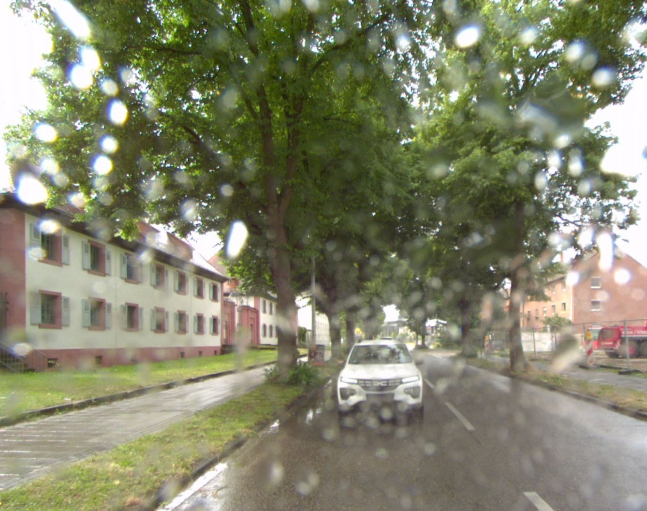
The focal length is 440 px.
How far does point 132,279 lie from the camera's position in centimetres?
2888

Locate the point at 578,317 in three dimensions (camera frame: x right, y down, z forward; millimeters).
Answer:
(30331, 6995, 47975)

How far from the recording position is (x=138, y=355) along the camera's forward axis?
27847 mm

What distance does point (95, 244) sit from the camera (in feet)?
83.6

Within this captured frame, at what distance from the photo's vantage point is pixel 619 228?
16660mm

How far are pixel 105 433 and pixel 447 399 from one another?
7620 mm

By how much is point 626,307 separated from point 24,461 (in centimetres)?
5761

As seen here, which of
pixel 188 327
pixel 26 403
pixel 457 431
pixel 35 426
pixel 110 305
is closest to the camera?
pixel 457 431

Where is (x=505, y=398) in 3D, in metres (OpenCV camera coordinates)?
(4.85, 3.71, 10.63)

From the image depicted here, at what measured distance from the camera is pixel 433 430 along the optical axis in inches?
283

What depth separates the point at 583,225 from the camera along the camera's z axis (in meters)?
18.4

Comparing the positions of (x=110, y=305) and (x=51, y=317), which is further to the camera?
(x=110, y=305)

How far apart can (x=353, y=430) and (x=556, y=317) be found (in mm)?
49534

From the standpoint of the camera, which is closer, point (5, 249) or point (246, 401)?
point (246, 401)

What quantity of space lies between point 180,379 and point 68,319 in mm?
11099

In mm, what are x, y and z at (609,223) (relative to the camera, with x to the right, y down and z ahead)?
(10865, -1274, 15809)

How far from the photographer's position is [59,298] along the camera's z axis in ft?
73.5

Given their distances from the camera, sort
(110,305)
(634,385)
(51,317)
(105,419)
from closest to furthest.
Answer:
1. (105,419)
2. (634,385)
3. (51,317)
4. (110,305)

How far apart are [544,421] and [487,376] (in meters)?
9.92

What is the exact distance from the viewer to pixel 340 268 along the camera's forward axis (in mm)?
23307

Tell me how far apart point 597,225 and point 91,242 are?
79.8 ft

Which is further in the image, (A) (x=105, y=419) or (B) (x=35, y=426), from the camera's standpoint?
(A) (x=105, y=419)

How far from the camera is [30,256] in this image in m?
21.0
